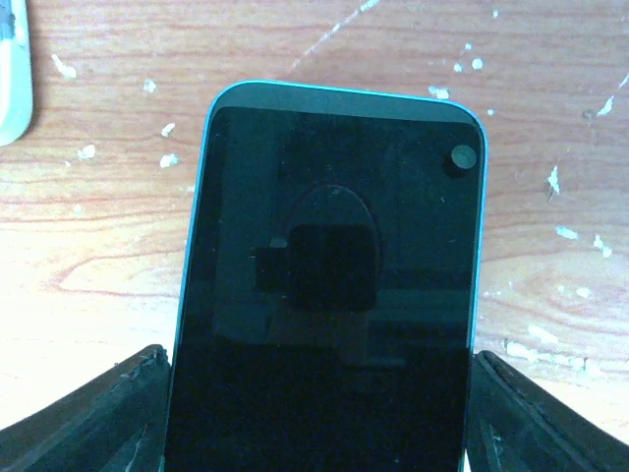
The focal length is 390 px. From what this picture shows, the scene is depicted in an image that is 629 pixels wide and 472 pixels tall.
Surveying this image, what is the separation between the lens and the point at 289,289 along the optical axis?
0.298ft

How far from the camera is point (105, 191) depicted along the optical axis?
0.457ft

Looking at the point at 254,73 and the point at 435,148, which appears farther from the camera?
the point at 254,73

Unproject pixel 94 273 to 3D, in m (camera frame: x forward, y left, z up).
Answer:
(0.141, 0.081, -0.015)

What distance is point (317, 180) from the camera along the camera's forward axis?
0.301 feet

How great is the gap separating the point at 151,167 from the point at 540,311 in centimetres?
14.5

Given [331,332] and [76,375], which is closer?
[331,332]

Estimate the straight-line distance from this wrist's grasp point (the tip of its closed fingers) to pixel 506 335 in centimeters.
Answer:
7.4

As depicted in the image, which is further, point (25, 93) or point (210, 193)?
point (25, 93)

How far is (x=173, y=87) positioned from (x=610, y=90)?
5.85 inches

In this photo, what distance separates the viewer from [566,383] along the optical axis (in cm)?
13.1

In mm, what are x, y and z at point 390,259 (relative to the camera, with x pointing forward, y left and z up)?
(91, -18, -6)

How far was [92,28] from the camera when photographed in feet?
0.450

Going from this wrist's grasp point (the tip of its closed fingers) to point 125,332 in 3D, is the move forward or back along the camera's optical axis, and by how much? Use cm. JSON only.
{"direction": "forward", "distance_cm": 4.6}

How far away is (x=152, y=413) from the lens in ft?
0.283

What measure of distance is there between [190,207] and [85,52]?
0.068 meters

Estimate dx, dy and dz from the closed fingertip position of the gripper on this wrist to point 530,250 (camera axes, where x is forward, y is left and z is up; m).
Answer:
(0.034, -0.072, 0.027)

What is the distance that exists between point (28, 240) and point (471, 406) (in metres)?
0.158

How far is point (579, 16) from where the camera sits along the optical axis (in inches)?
4.93

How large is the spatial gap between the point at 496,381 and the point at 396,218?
4.1 centimetres

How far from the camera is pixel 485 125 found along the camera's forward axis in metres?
0.129

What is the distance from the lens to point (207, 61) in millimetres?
135

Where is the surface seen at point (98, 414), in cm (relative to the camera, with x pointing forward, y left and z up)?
(6.6, 3.7, -3.1)

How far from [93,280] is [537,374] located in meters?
0.162

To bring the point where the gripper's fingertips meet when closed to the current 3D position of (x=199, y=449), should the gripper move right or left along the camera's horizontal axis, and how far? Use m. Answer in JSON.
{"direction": "left", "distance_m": 0.028}
